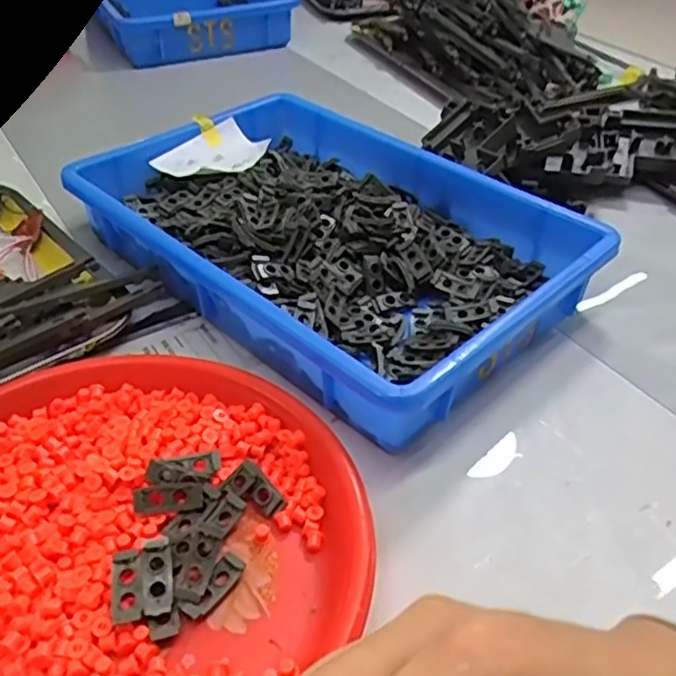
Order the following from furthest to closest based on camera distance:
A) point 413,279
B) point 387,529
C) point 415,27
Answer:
1. point 415,27
2. point 413,279
3. point 387,529

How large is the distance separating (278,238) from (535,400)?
220 mm

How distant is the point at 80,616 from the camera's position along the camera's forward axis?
0.316m

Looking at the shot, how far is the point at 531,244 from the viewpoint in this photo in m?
0.537

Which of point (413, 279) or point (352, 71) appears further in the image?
point (352, 71)

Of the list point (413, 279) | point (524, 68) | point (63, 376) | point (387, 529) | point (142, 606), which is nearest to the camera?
point (142, 606)

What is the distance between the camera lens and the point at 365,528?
1.108ft

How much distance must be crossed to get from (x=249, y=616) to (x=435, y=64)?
73.5 centimetres

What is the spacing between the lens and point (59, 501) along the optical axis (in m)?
0.361

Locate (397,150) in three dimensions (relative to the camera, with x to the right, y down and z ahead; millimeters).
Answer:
(52, -165, 598)

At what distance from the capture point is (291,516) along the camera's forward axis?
0.366 meters

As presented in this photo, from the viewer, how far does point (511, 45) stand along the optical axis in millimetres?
793

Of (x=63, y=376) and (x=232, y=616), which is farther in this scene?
(x=63, y=376)

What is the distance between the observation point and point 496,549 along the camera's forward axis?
0.359 metres

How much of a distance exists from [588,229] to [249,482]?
12.03 inches

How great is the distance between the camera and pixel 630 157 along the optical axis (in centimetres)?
66.1

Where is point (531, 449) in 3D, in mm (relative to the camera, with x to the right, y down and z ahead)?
(117, 68, 414)

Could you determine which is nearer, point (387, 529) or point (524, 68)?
point (387, 529)

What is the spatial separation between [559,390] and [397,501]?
14.1 cm

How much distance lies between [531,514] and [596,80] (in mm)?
696

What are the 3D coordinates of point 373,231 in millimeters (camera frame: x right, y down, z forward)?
(28, -83, 532)

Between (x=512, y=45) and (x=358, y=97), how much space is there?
0.645 ft

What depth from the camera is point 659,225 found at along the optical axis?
0.624 metres
